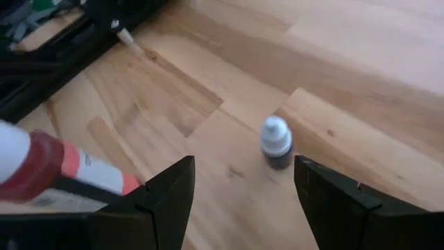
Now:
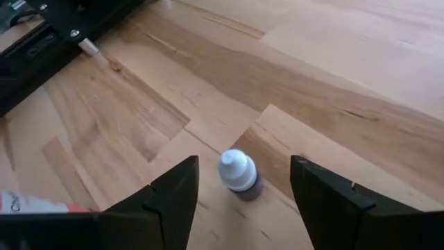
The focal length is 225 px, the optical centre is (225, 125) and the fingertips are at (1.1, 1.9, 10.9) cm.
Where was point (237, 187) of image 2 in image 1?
[274, 152]
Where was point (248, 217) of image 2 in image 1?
[279, 182]
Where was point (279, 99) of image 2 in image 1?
[307, 83]
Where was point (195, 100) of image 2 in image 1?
[228, 84]
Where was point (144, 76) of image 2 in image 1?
[178, 63]
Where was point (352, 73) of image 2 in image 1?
[375, 60]
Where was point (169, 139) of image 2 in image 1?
[204, 117]
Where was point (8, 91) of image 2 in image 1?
[55, 75]
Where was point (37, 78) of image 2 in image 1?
[79, 63]
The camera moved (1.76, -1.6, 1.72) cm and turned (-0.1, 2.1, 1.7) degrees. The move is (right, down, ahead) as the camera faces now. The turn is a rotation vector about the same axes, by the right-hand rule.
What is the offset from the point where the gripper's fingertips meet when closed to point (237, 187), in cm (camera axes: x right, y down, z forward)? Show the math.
In image 1: (274, 152)
Lens distortion: small
With the camera's turn undone = (274, 152) rotated by (0.1, -2.1, -1.7) degrees = (266, 150)
Parallax in y = 150 − 187 = -37 px
Pixels from centre = 150 − 125 = 25 px
Depth = (focal length × move down − pixels from centre × move ahead) ÷ parallax = (225 × (-1.6) − 25 × 1.72) ÷ (-37) = (-360 − 43) ÷ (-37) = -403 ÷ (-37) = 10.9 cm
Right of the camera = (x − centre x) × depth ÷ focal length = (237 − 225) × 10.9 ÷ 225 = 0.6 cm
Down from the camera = (y − centre y) × depth ÷ focal length = (187 − 125) × 10.9 ÷ 225 = 3.0 cm
Offset = (right, down, depth) − fingertips = (0.6, 3.0, 10.9) − (1.1, 1.9, 10.9) = (-0.5, 1.1, 0.0) cm
Between the fingers? maybe
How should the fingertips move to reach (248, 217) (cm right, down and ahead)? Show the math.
In image 1: (279, 182)
Lens distortion: small
With the camera's turn undone = (279, 182) rotated by (0.1, -2.1, -1.7) degrees = (272, 180)
Parallax in y = 180 − 217 = -37 px
Pixels from centre = 180 − 125 = 55 px
Depth = (focal length × move down − pixels from centre × move ahead) ÷ parallax = (225 × (-1.6) − 55 × 1.72) ÷ (-37) = (-360 − 94.6) ÷ (-37) = -454.6 ÷ (-37) = 12.3 cm
Right of the camera = (x − centre x) × depth ÷ focal length = (248 − 225) × 12.3 ÷ 225 = 1.3 cm
Down from the camera = (y − centre y) × depth ÷ focal length = (217 − 125) × 12.3 ÷ 225 = 5.0 cm
Offset = (right, down, depth) − fingertips = (1.3, 5.0, 12.3) − (1.1, 1.9, 10.9) = (0.2, 3.1, 1.4) cm
Between the fingers? no
